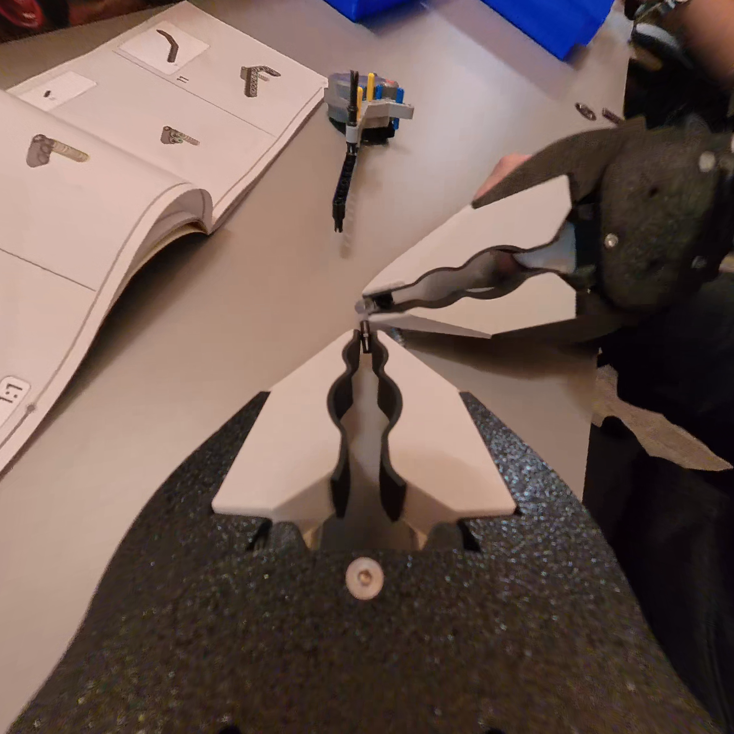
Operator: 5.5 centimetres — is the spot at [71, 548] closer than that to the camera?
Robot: No
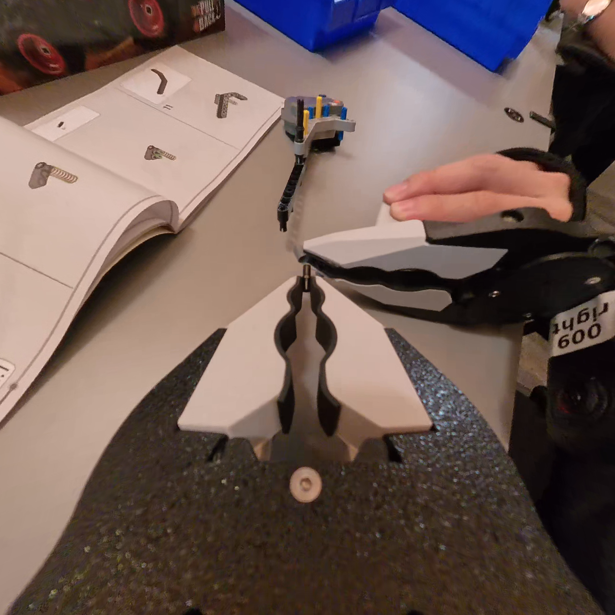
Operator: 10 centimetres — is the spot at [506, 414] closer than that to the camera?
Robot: No
